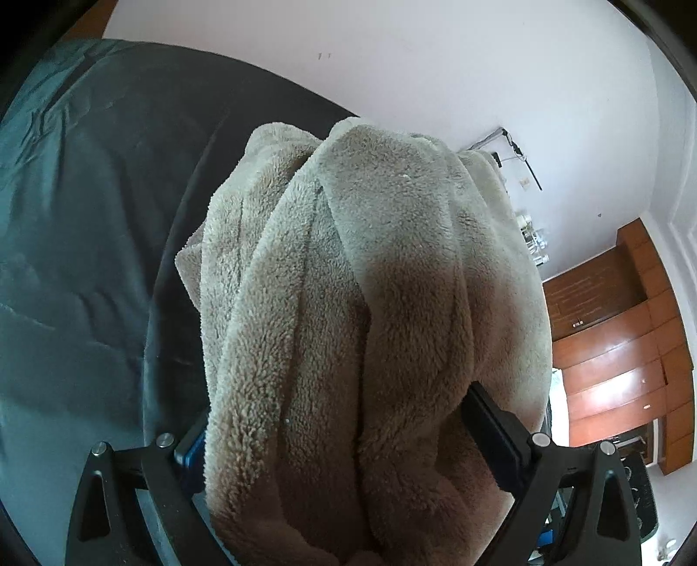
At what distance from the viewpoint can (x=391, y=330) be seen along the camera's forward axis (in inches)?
3.19

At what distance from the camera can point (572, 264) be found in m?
3.002

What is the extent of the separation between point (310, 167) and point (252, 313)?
0.054 meters

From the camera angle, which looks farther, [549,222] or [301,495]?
[549,222]

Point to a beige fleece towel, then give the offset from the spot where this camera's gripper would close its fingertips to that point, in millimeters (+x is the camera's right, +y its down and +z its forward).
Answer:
[370, 283], offset (6, -42, -48)

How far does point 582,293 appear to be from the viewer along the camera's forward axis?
106.41 inches

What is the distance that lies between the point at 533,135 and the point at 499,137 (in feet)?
0.976

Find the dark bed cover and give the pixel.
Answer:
(87, 218)

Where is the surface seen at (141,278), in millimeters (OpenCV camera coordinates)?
(-101, -14, 99)

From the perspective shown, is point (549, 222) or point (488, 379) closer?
point (488, 379)

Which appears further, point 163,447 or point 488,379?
point 488,379

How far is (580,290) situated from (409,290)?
4134mm

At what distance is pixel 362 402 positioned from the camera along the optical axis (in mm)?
79

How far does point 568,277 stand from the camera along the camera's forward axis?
2990 millimetres

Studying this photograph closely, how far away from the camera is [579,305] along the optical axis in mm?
2683

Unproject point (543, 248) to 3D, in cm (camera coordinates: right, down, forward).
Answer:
(227.6, -69.4, 258.3)

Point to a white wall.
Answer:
(436,65)

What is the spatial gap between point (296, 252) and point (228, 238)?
1.36 inches

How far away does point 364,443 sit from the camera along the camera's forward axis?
0.246 feet

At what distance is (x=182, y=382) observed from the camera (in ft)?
0.325
